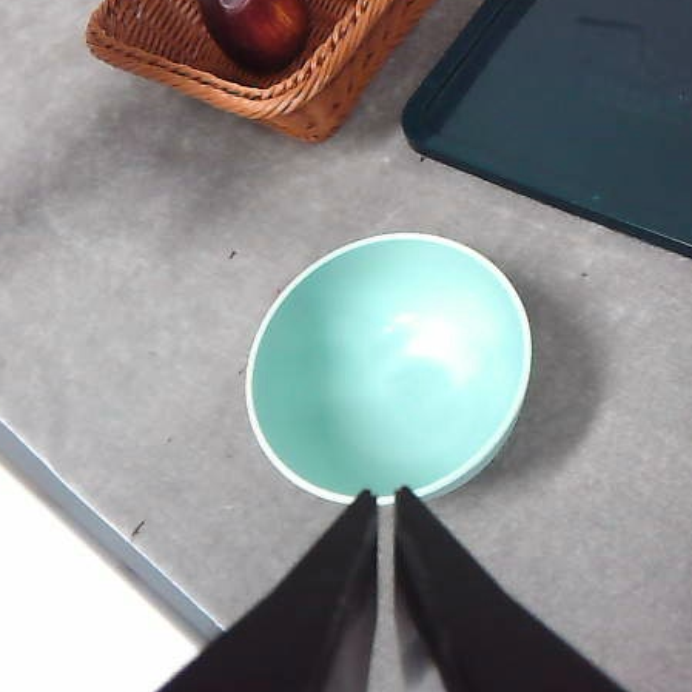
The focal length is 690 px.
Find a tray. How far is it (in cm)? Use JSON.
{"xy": [663, 117], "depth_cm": 35.1}
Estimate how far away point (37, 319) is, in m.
0.43
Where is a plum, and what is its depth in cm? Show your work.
Location: (251, 16)
Edges: (207, 26), (307, 26)
Span in the image = 307 - 207 = 100 px
Physical span ≈ 6.0 cm
Distance from the camera = focal length × physical span / span in the image = 690 × 6.0 / 100 = 41.4 cm
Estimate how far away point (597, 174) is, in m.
0.35
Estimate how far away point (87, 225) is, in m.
0.45
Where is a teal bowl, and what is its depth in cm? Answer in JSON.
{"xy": [389, 366], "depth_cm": 34.1}
